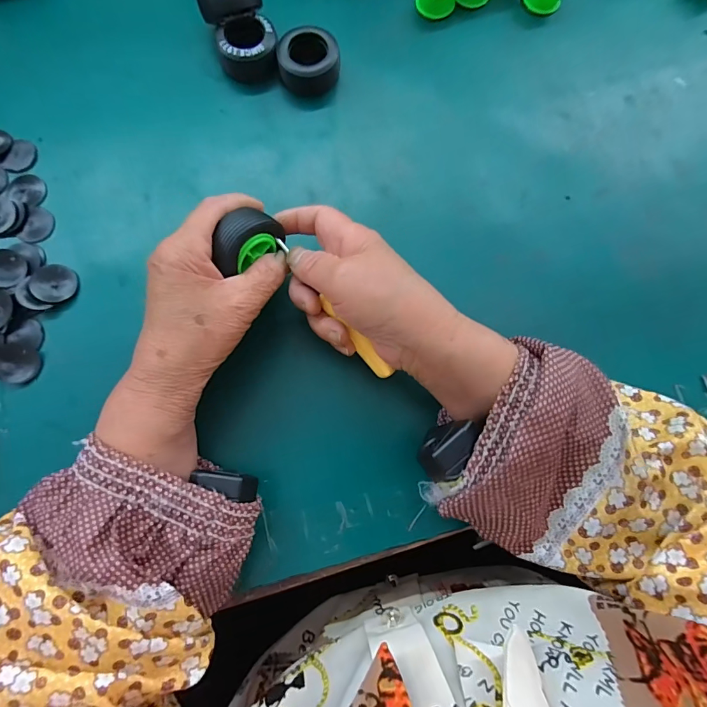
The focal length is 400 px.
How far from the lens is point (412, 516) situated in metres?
0.257

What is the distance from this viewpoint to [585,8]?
14.42 inches

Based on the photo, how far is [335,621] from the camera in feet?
0.925

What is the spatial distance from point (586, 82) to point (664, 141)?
0.081m

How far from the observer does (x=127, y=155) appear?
0.310 meters

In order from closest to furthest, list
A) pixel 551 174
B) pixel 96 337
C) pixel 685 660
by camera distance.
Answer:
pixel 685 660 → pixel 96 337 → pixel 551 174

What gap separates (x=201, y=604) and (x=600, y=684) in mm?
183

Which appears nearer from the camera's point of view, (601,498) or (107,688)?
(107,688)

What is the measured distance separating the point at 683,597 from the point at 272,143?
1.222 feet

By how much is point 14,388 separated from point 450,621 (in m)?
0.313

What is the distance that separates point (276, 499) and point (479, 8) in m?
0.445

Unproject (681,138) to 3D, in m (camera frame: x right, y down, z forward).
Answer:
(0.270, -0.177, 0.333)

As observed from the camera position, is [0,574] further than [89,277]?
No

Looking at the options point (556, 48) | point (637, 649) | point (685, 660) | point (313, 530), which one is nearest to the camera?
point (685, 660)

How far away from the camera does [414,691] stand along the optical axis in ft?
0.597

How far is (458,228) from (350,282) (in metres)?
0.142

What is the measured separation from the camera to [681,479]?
20.7 centimetres

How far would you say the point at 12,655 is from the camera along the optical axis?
174 millimetres

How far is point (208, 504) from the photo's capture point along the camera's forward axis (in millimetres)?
203

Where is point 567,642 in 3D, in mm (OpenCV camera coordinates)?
(103, 140, 196)

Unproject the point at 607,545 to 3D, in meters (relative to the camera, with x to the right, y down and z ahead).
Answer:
(0.131, 0.099, 0.210)

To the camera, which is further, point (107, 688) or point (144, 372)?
point (144, 372)

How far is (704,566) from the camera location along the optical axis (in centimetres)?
19.0
